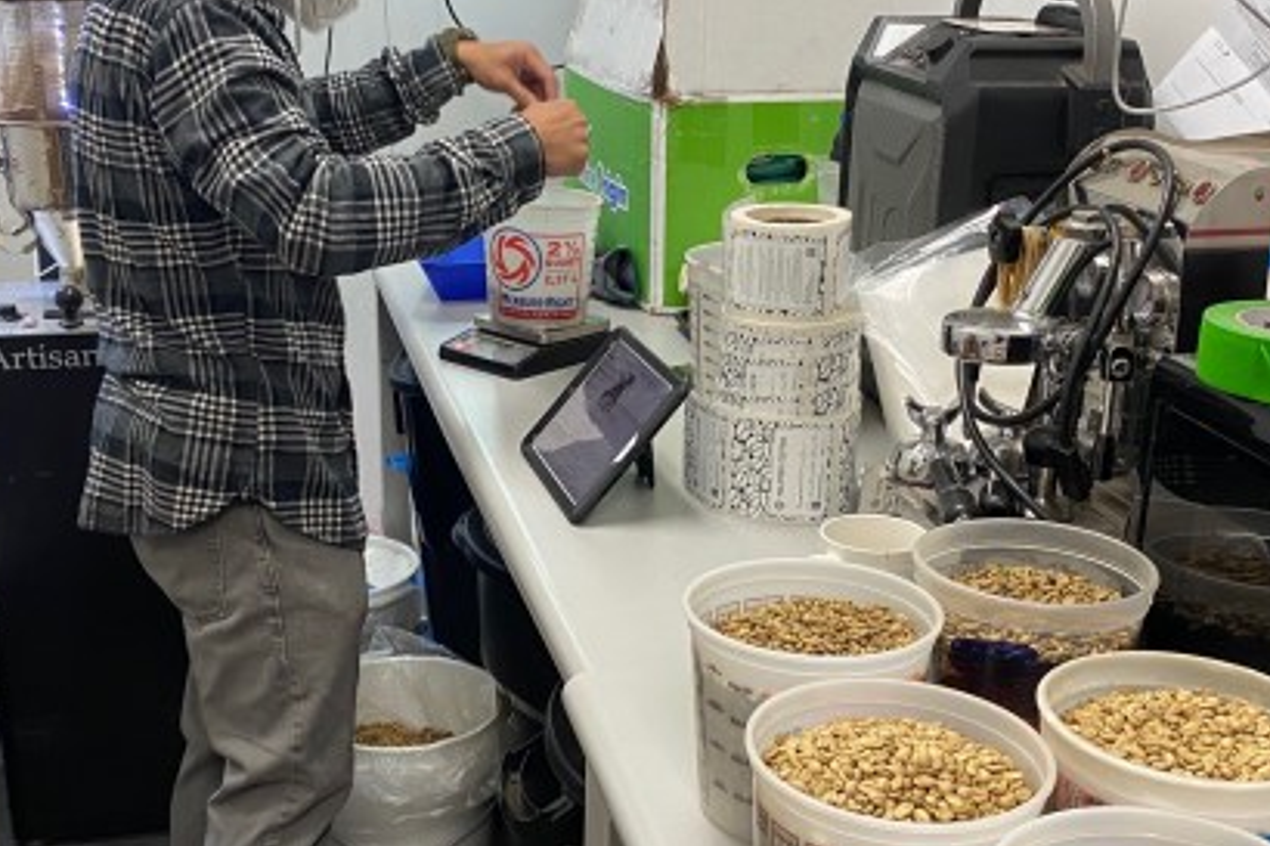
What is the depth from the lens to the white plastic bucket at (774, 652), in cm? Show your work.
Opposite edges: (749, 560), (749, 842)
Real span parallel to the image plane: about 18.3 cm
Span in the image = 842 - 560 = 282 px
Focal length: about 1610 px
Distance from the camera = focal length * real span / span in the image = 1610 * 18.3 / 282 = 104.5 cm
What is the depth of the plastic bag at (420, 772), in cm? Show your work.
Opposite edges: (409, 654), (409, 845)
Real span parallel to the image plane: about 29.6 cm
Span in the image = 845 - 654 = 191 px
Distance from the camera = focal length * real span / span in the image = 1610 * 29.6 / 191 = 249.5 cm
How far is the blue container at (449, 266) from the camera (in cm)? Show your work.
Opposite edges: (477, 235), (477, 303)
Real span parallel to the image plane: about 10.8 cm
Span in the image = 303 - 235 = 68 px
Distance from the camera = focal length * real span / span in the image = 1610 * 10.8 / 68 = 255.7 cm
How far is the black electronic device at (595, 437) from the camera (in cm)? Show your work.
Opposite edges: (682, 370), (563, 515)
Real span parallel to the image plane: about 19.3 cm
Span in the image = sqrt((682 - 563)^2 + (515 - 370)^2) = 188 px
Distance from the camera = focal length * real span / span in the image = 1610 * 19.3 / 188 = 165.3 cm
